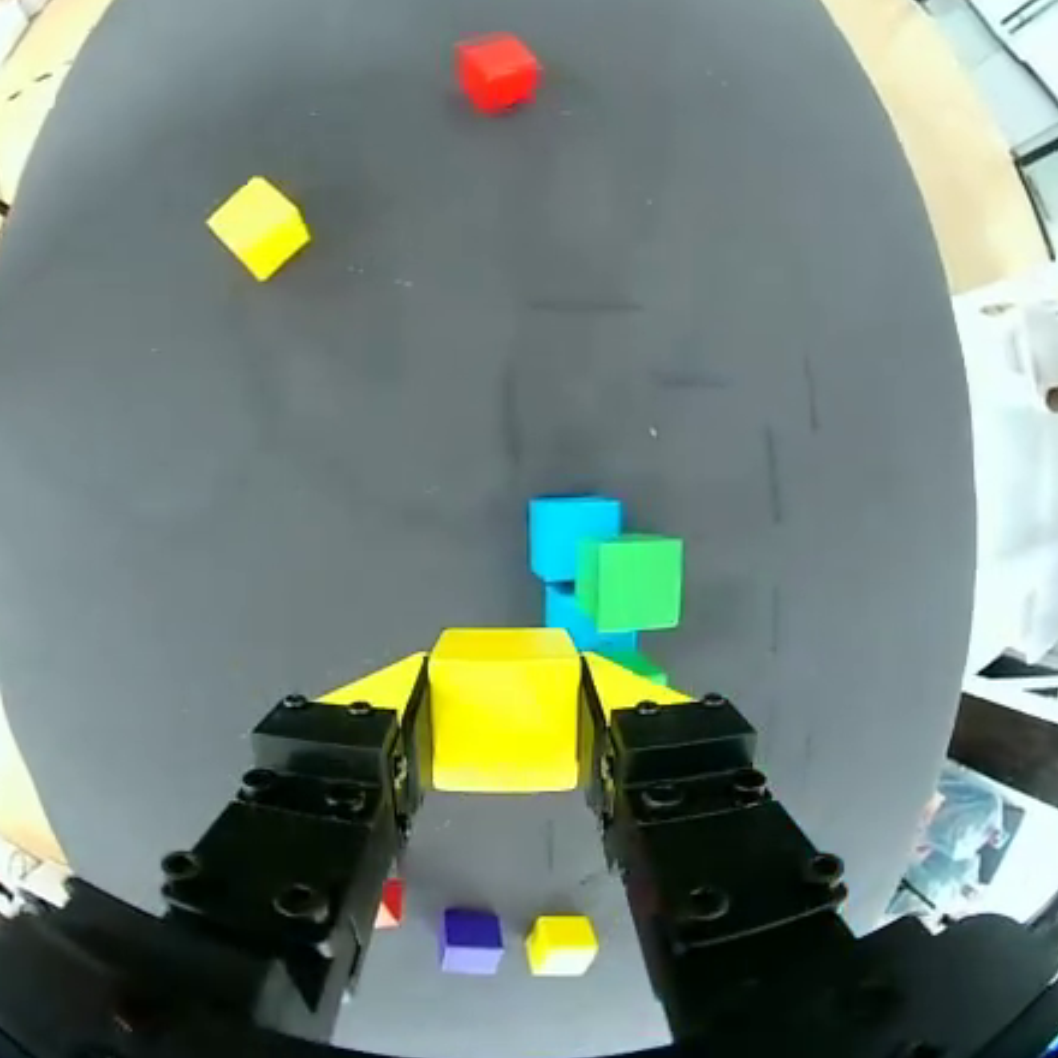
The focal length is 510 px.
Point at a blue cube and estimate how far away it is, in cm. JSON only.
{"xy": [563, 522], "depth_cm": 18.4}
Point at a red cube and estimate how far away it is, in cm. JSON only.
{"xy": [498, 70], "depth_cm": 18.8}
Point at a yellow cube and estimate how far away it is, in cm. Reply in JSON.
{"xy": [258, 222], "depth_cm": 17.0}
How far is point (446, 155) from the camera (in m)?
0.209
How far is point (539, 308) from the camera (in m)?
0.214
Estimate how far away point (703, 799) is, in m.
0.064
